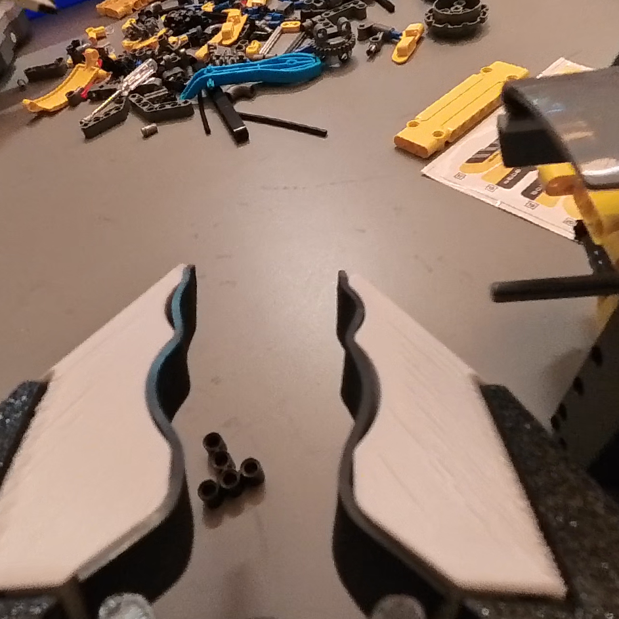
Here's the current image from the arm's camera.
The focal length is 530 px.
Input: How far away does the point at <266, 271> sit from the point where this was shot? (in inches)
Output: 9.8 inches
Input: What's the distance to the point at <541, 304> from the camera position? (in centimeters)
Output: 21.9 centimeters
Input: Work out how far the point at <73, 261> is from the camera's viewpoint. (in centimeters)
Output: 26.9 centimeters
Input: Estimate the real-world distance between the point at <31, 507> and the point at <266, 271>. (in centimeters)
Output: 18.7 centimeters
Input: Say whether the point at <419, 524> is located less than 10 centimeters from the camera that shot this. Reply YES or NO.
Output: YES
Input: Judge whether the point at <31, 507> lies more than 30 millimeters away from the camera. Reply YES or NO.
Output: YES
